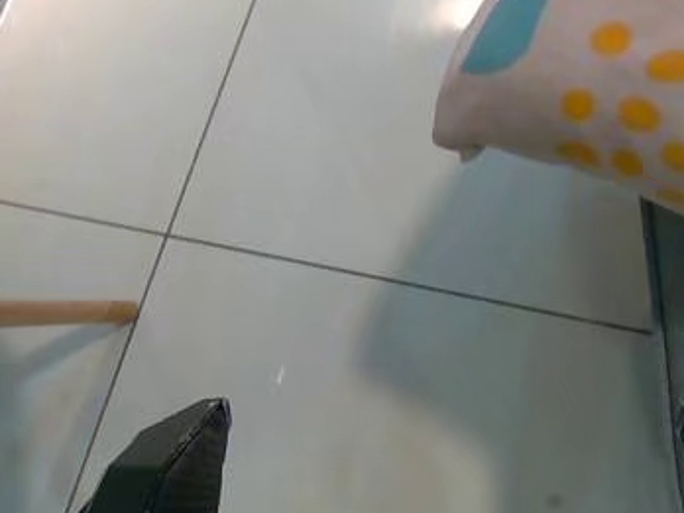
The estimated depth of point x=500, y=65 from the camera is 36 cm.
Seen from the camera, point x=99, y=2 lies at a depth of 104 cm.
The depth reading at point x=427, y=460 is 72 cm.
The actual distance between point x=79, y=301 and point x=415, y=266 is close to 34 cm.
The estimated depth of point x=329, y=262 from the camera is 83 cm.
